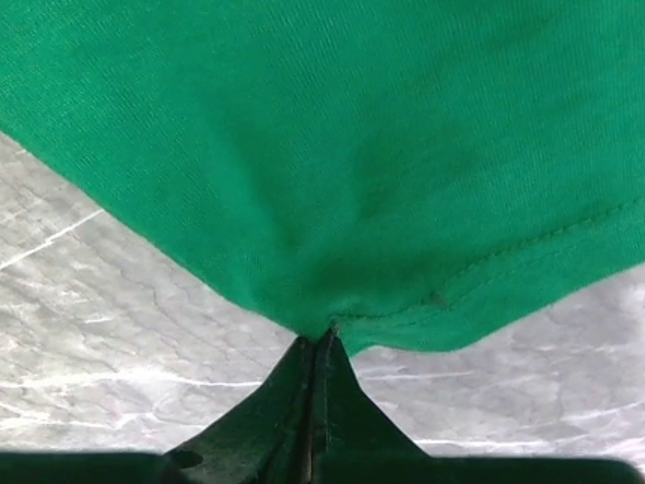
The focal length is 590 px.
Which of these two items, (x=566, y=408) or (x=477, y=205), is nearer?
(x=477, y=205)

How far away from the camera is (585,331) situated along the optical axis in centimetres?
16.3

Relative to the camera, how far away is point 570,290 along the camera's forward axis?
14.5cm

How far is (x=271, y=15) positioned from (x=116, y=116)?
0.103ft

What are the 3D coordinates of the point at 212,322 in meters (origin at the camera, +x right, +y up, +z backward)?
(-0.027, -0.020, -0.148)

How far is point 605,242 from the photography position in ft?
0.423

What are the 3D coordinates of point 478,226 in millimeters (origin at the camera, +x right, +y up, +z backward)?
(33, 3, -125)

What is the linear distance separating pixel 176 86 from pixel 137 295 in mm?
59

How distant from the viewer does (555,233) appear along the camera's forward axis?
12.6 cm

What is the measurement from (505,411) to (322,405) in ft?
0.397

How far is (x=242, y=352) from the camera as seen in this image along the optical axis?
6.25 inches

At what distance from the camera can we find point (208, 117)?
0.102 m

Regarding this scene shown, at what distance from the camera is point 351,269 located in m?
0.131

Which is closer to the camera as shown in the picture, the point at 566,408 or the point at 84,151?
the point at 84,151

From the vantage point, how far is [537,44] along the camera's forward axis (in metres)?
0.096

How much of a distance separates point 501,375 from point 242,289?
0.089 meters

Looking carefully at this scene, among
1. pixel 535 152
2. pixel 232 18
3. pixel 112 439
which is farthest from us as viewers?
pixel 112 439

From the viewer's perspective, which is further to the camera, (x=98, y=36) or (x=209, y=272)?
(x=209, y=272)

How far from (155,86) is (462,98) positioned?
0.169 feet

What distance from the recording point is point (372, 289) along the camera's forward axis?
13.7cm

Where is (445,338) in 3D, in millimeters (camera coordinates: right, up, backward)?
(33, -26, -155)

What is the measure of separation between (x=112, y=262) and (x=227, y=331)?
36mm

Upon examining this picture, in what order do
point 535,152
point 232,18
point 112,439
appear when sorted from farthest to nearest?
1. point 112,439
2. point 535,152
3. point 232,18
